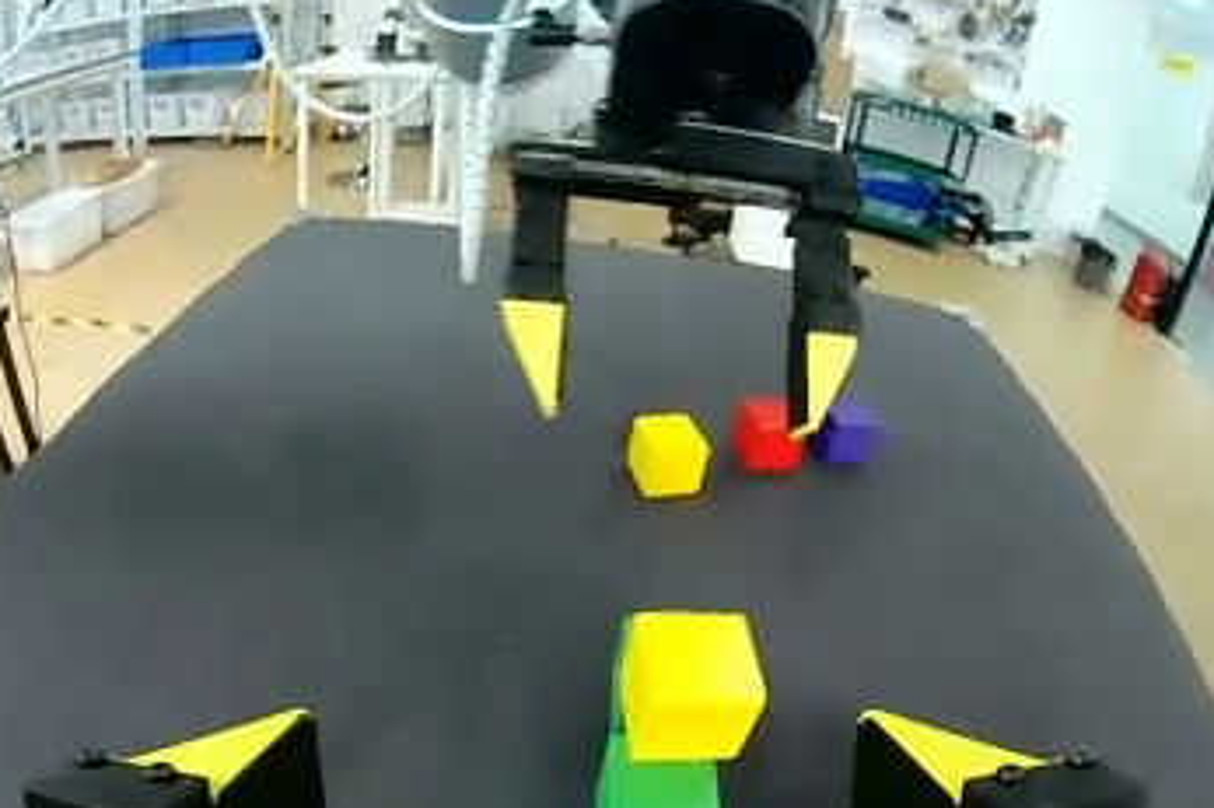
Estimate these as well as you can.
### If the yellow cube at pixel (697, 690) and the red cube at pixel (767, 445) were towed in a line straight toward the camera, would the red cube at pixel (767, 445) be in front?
no

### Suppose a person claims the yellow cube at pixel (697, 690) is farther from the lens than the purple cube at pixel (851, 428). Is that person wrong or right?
wrong

